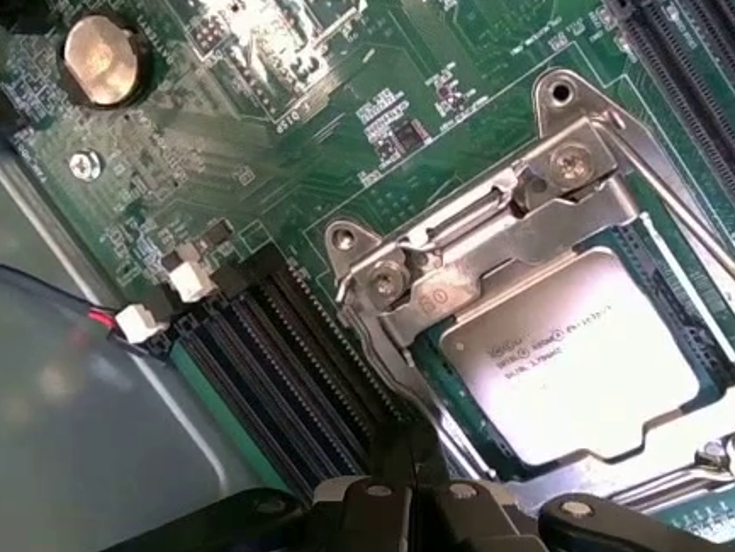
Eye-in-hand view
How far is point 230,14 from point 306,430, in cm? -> 10.3
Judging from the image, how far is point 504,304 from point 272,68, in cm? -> 7.3
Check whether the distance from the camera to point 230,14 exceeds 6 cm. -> yes
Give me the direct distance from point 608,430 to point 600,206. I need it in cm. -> 5.0
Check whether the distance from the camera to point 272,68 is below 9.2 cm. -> no
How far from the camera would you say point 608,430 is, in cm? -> 14.6
